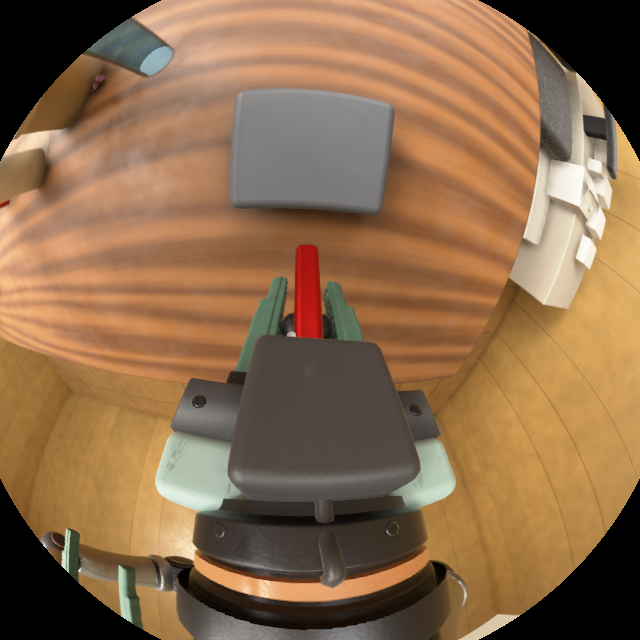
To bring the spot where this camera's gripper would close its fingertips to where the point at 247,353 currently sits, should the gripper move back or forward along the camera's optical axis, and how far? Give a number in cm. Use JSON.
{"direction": "back", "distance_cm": 7.9}

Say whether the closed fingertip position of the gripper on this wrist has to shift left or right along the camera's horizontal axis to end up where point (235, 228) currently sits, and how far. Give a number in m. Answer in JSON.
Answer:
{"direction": "left", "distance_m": 0.071}

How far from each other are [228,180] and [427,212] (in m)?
0.20

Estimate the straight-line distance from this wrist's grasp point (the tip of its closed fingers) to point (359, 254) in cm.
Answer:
8.2

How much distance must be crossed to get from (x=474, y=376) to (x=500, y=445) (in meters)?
0.73

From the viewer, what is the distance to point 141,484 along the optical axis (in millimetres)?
1096

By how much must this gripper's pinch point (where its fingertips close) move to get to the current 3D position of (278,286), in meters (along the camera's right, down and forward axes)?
(-0.017, 0.002, -0.023)

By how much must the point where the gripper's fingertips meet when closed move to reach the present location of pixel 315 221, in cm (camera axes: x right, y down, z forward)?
(0.7, -6.9, 2.3)

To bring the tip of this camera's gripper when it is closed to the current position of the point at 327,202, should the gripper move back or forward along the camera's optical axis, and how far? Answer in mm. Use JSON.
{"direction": "back", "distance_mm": 25}

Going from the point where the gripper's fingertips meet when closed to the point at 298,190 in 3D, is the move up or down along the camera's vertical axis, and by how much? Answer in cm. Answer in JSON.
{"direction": "up", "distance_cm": 6.8}

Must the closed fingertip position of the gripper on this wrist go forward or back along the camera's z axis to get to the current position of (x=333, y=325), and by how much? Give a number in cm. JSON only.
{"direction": "back", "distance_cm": 4.6}

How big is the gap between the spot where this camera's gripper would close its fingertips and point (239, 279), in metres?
0.09

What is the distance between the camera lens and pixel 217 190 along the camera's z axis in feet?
0.52

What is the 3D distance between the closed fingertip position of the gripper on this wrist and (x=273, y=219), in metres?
0.08

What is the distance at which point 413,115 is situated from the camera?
126mm

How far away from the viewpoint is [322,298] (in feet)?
0.79

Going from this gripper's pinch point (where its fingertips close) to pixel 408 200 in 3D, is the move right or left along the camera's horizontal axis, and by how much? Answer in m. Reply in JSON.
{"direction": "right", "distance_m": 0.100}

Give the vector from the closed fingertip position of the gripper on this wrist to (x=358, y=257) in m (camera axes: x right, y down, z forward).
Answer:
(0.051, -0.041, 0.049)

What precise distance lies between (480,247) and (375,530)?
30.4cm

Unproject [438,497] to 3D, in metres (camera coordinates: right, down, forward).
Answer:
(0.031, 0.047, 0.037)
